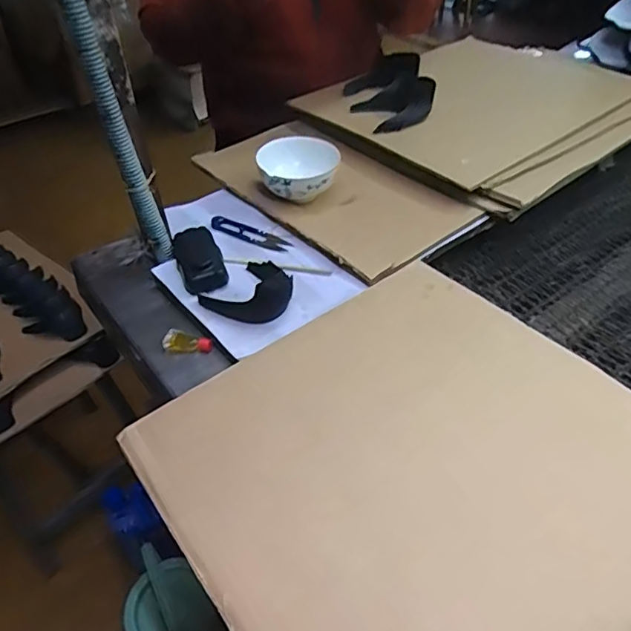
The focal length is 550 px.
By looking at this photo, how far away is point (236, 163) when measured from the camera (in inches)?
35.61

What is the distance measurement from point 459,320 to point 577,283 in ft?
0.906

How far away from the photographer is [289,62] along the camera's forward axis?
961mm

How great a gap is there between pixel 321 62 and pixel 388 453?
0.767 metres

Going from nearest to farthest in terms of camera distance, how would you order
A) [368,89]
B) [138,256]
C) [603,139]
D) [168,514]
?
[168,514]
[138,256]
[603,139]
[368,89]

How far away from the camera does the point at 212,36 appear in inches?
34.01

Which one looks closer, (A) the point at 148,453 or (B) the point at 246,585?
(B) the point at 246,585

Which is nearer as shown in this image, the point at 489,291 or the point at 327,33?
the point at 489,291

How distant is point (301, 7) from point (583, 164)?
0.487 m

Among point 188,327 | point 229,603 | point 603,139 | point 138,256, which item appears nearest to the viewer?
point 229,603

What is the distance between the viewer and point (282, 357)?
0.513 metres

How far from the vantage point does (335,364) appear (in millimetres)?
506

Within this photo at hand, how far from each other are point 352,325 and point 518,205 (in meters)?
0.336

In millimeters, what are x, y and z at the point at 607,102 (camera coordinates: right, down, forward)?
(495, -362, 925)

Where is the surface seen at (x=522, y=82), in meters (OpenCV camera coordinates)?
(0.366, -0.412, 0.966)

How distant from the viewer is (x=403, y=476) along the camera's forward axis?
1.417 ft

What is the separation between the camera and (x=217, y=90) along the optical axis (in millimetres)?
1012

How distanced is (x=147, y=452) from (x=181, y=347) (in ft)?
0.554

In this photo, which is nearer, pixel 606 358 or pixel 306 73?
pixel 606 358

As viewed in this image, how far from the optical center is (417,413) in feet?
1.566

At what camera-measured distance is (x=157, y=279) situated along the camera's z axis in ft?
2.152

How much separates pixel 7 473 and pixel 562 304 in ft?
4.034

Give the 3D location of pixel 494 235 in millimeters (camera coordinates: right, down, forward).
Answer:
(263, -118, 804)
